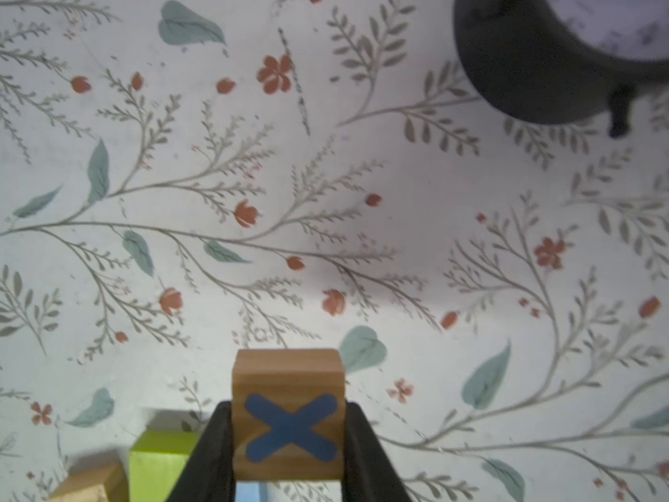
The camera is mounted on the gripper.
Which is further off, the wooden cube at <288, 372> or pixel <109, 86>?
Pixel <109, 86>.
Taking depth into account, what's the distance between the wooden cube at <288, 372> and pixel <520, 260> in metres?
Approx. 0.121 m.
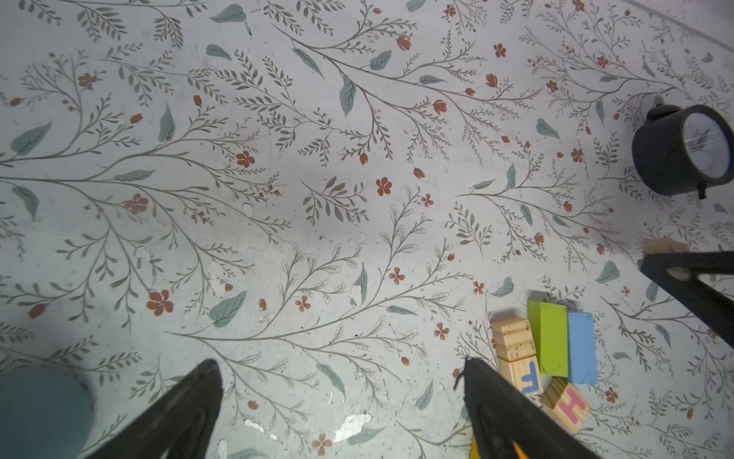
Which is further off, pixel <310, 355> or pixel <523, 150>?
Pixel <523, 150>.
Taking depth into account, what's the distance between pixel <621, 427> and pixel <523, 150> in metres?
Approx. 0.278 m.
